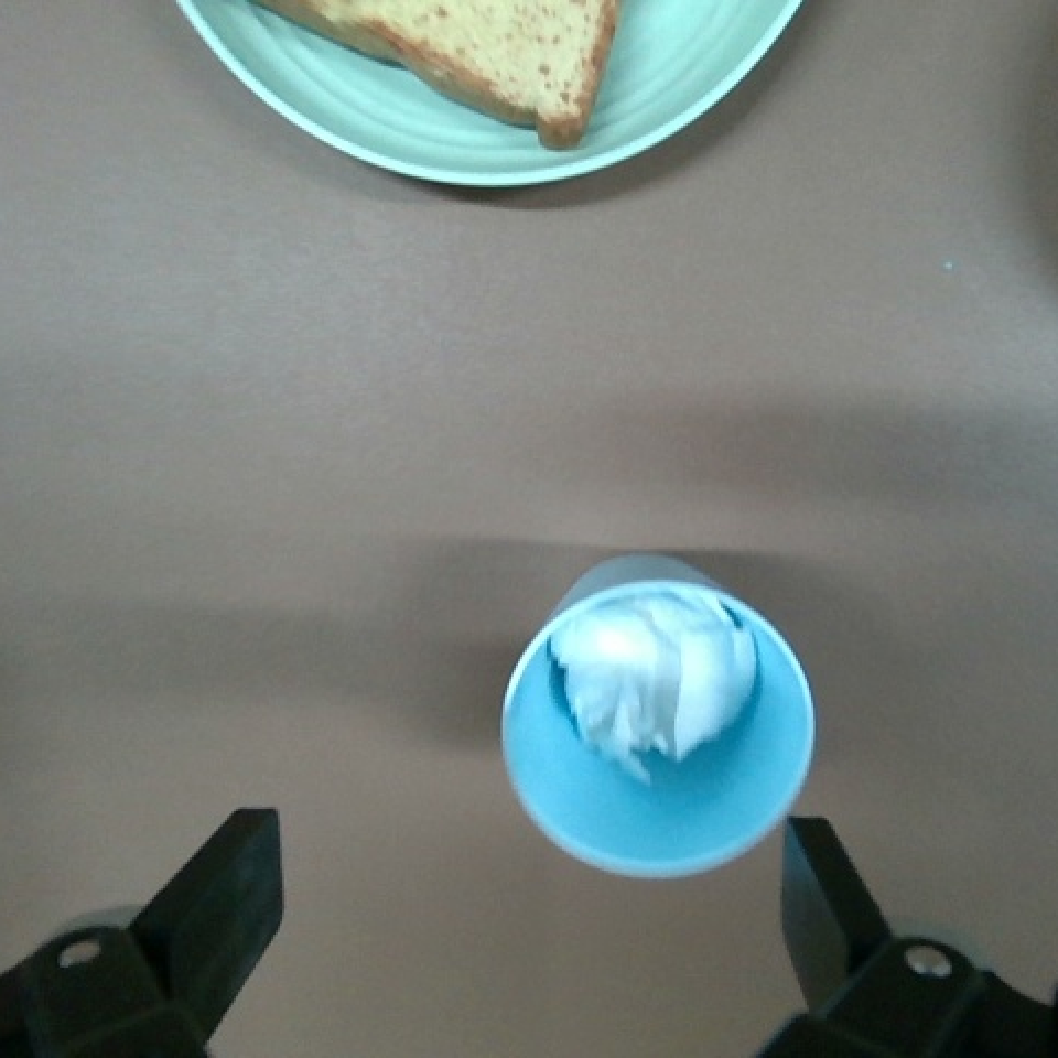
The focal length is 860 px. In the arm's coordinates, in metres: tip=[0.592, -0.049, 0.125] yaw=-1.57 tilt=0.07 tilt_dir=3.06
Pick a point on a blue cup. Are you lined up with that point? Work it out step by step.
Blue cup: at (708, 805)
Spot straight below the gripper: (554, 696)
Error right in the picture ≈ 0.044 m
Error up in the picture ≈ -0.026 m
Picture right, in the arm's axes = (cos(yaw), sin(yaw)) = (cos(-1.57), sin(-1.57)) = (0.001, -1.000)
Picture up, in the arm's axes = (-sin(yaw), cos(yaw)) = (1.000, 0.001)
Move = error right · picture right + error up · picture up = 0.044 · (0.001, -1.000) + (-0.026) · (1.000, 0.001) = (-0.026, -0.044) m
Target = tip + move = (0.592, -0.049) + (-0.026, -0.044) = (0.566, -0.093) m
Length of the move = √((-0.026)² + (-0.044)²) = 0.051 m
Lined up (within 0.02 m)? 0.051 ≥ 0.02, so no
